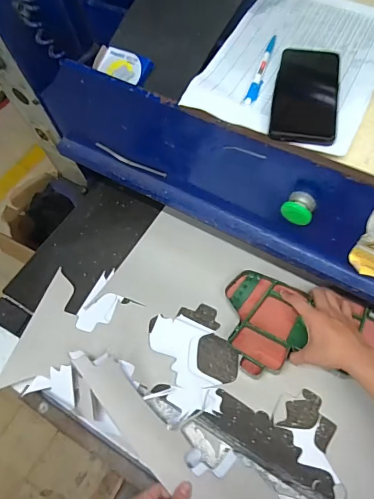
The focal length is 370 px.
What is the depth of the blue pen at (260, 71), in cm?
48.5
